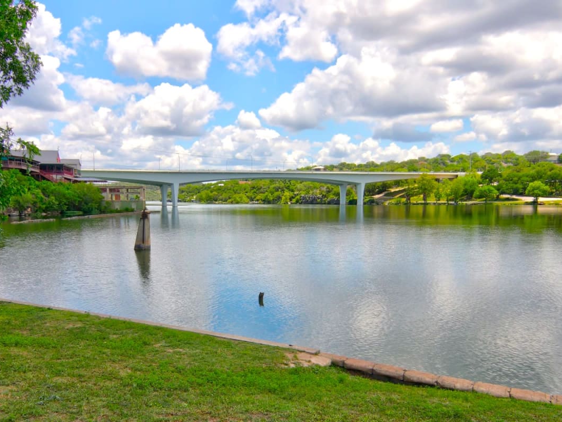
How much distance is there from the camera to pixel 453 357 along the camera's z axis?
1187 cm

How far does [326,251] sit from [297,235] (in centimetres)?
1193

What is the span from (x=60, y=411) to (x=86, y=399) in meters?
0.51

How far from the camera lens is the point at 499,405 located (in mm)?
7344

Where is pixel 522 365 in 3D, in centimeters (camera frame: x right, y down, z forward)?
(672, 428, 1146)

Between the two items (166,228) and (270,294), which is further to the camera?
(166,228)

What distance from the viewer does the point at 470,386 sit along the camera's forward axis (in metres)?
8.38

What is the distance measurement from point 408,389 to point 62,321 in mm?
9418

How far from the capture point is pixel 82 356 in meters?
8.67

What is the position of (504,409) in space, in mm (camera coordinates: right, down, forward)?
(3890, 3438, 7168)

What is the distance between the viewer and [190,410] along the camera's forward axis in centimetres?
649

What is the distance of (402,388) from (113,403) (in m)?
5.35

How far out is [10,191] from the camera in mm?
12061

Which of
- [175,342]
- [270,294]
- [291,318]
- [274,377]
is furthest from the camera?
[270,294]

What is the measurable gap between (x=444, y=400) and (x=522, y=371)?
199 inches

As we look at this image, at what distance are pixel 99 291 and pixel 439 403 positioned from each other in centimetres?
1694

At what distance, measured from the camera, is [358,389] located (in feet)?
25.8

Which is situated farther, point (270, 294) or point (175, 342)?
point (270, 294)

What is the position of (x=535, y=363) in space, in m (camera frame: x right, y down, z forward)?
(7.14, 4.27, 11.56)

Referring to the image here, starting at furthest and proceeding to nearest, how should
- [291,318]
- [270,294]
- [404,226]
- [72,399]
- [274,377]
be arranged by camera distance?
1. [404,226]
2. [270,294]
3. [291,318]
4. [274,377]
5. [72,399]

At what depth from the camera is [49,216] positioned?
7085cm

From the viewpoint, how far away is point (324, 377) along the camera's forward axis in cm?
840

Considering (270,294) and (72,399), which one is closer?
(72,399)
